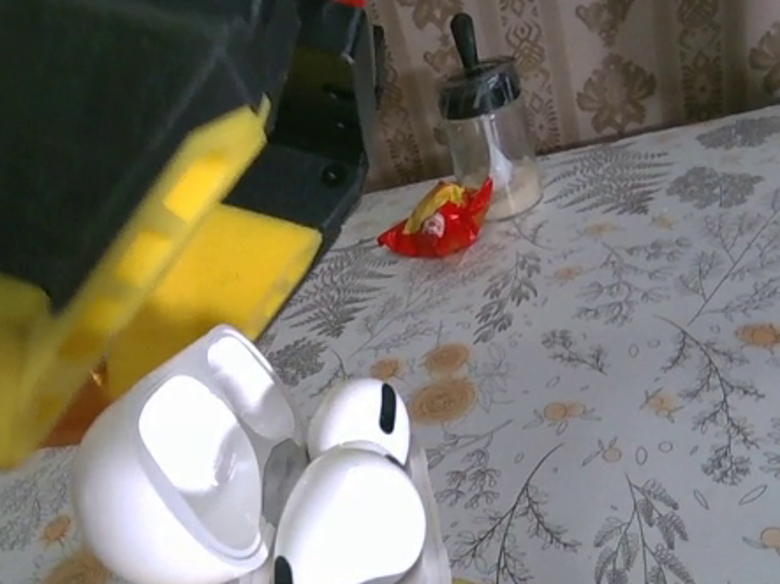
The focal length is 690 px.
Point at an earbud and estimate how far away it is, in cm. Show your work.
Location: (353, 530)
Edge pixels: (281, 517), (421, 548)
Apparent size = √((421 - 281)² + (548 - 517)²) = 143 px
Actual size ≈ 1.4 cm
Distance from the camera = focal length · actual size / apparent size = 690 · 1.4 / 143 = 6.8 cm
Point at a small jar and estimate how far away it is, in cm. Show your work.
Location: (481, 95)
Edge pixels: (473, 64), (506, 217)
Apparent size = √((506 - 473)² + (217 - 64)²) = 157 px
Actual size ≈ 11.6 cm
Distance from the camera = focal length · actual size / apparent size = 690 · 11.6 / 157 = 51.0 cm
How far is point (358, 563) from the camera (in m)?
0.07
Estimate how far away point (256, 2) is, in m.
0.07
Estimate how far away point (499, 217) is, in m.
0.54
